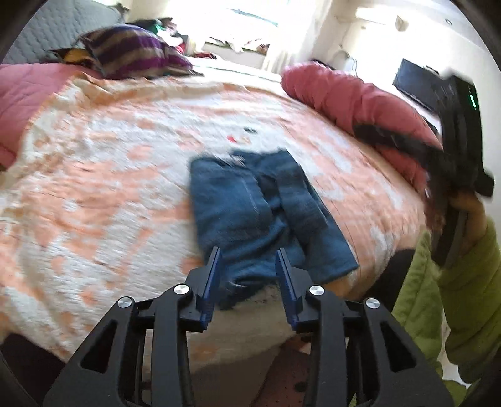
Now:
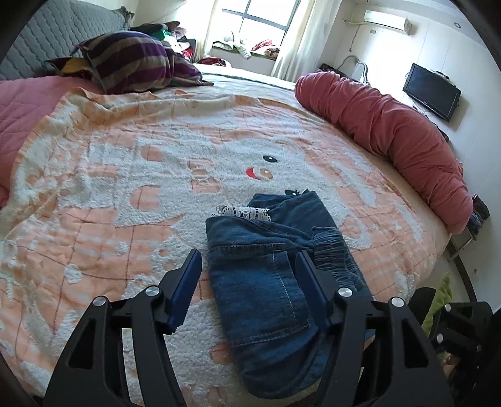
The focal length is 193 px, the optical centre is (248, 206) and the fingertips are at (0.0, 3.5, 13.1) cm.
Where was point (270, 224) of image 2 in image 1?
[244, 168]
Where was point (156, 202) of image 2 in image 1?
[147, 155]
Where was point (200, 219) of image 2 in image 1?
[184, 166]
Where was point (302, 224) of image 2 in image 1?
[273, 171]
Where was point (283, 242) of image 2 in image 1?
[254, 176]
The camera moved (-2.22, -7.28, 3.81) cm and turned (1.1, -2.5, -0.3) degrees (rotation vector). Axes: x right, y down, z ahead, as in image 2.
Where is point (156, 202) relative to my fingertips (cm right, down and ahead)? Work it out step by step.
In image 1: (147, 155)
Lens distortion: too large to triangulate
Depth by eye: about 24.7 cm
Right of the camera: about -12.9 cm
Down from the camera: about -0.5 cm
Offset = (right, down, depth) - fingertips = (-12.9, -0.5, 24.7) - (0.0, 3.5, 13.1) = (-12.9, -4.0, 11.6) cm
If I closed now, would that point be between the fingertips? no
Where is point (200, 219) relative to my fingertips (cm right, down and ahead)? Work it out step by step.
In image 1: (184, 166)
Lens distortion: small
With the camera's turn undone = (184, 166) rotated by (-1.1, 2.5, 0.3) degrees = (194, 170)
Shift in y = 170 - 219 = -49 px
Pixels from centre = 170 - 206 = -36 px
Depth = (focal length * move down - pixels from centre * move ahead) / shift = (193 * (-7.28) - (-36) * 3.81) / (-49) = (-1405.04 - (-137.16)) / (-49) = -1267.88 / (-49) = 25.9 cm
Right of the camera: about -6.6 cm
Down from the camera: about 1.7 cm
Offset = (right, down, depth) - fingertips = (-6.6, 1.7, 25.9) - (0.0, 3.5, 13.1) = (-6.6, -1.8, 12.8) cm
If I closed now, would that point be between the fingertips? no
